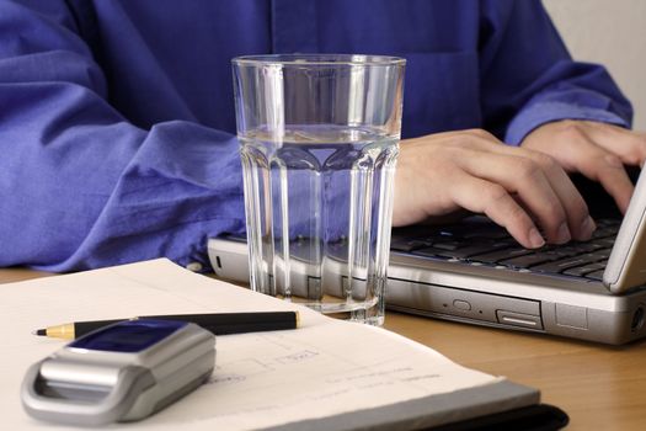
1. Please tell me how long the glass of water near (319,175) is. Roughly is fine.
13 centimetres.
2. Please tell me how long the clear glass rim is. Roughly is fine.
9 centimetres.
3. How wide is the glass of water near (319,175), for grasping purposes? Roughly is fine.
8 centimetres.
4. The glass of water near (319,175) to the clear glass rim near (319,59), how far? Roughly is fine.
6 centimetres.
